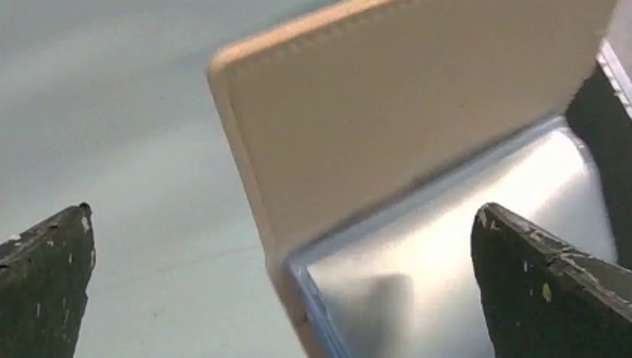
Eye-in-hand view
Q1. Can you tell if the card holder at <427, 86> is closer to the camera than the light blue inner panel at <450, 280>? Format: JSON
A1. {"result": true}

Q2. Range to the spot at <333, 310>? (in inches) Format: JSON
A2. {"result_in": 6.9}

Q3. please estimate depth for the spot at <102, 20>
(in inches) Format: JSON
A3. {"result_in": 23.3}

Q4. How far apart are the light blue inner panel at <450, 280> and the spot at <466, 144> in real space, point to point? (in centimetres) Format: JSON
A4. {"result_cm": 3.7}

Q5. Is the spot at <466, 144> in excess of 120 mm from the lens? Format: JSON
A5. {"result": true}

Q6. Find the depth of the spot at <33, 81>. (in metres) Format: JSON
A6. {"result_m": 0.577}

